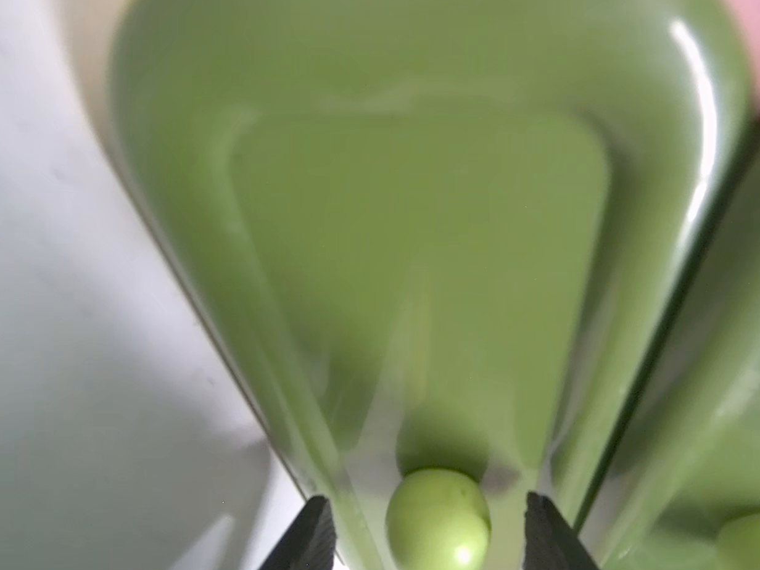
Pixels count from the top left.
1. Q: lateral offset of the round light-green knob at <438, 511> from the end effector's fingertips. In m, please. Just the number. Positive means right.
-0.001
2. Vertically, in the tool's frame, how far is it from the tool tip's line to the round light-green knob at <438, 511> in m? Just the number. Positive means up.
+0.006
